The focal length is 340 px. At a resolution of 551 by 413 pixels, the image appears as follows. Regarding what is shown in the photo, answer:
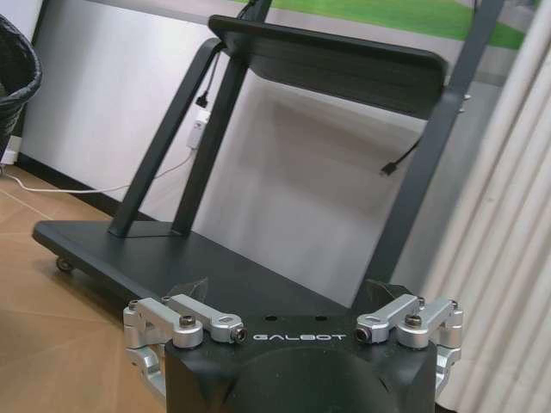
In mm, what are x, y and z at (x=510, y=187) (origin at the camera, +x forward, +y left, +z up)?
(615, -443, 41)

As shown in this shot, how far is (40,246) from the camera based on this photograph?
739mm

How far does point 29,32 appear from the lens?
1022 mm

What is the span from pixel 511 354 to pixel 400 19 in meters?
0.784

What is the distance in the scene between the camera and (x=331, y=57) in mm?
624

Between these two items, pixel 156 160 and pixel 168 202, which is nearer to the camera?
pixel 156 160

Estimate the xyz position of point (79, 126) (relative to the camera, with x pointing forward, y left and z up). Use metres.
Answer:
(1.223, 0.702, 0.306)

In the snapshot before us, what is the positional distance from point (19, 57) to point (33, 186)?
0.954 metres

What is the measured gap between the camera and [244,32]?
666 millimetres

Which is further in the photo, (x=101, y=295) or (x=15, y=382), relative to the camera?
(x=101, y=295)

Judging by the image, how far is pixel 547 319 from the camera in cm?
58.3

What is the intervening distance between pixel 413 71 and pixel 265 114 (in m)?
0.475

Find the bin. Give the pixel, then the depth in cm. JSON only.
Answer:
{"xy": [13, 77], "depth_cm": 38.5}

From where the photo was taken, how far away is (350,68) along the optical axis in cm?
64.0

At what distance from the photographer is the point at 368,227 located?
850mm

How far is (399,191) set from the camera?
54.9cm

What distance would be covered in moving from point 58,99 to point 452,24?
1330 millimetres

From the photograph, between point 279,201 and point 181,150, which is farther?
point 181,150
